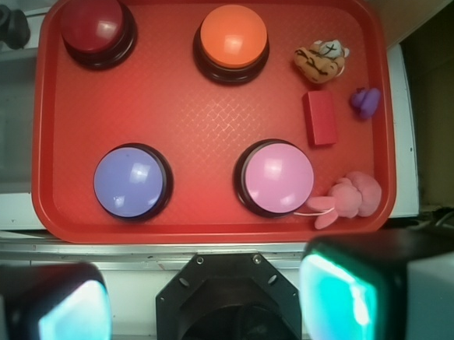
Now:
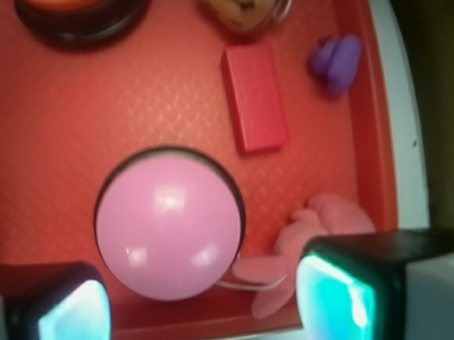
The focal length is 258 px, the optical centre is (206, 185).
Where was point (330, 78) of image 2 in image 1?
[362, 110]
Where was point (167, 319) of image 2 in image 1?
[267, 229]
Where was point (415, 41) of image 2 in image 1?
[416, 89]
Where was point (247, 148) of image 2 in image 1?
[315, 144]
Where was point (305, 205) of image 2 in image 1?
[344, 176]
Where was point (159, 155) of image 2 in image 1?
[277, 143]
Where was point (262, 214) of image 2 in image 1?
[320, 180]
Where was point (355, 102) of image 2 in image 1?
[375, 123]
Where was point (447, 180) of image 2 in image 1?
[429, 171]
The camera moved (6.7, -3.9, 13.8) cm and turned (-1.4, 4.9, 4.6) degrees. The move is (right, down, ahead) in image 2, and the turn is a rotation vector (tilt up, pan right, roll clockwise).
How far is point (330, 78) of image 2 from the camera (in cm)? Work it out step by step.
Match in image 1: (362, 110)
Lens distortion: too large to triangulate
Depth ≈ 14.6 cm
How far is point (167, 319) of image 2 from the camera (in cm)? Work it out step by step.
Match in image 1: (267, 229)
Lens distortion: small
With the camera's turn undone = (267, 229) rotated by (1.4, -4.9, -4.6) degrees = (247, 218)
Shift in y = 218 - 319 = -101 px
Pixels from centre = 218 - 185 = 33 px
Depth = (focal length * move down - pixels from centre * move ahead) / shift = (258 * (-3.9) - 33 * 13.8) / (-101) = (-1006.2 - 455.4) / (-101) = -1461.6 / (-101) = 14.5 cm
